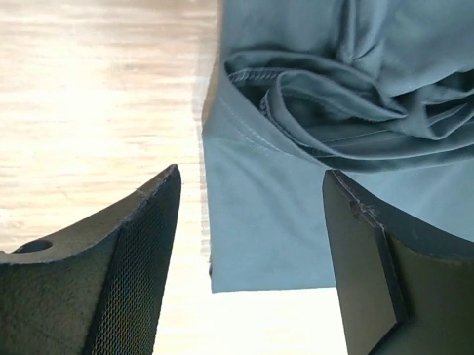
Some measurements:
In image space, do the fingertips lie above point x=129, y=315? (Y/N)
Y
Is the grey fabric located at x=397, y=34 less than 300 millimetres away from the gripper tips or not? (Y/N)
Y
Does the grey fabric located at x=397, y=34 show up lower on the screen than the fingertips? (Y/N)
N
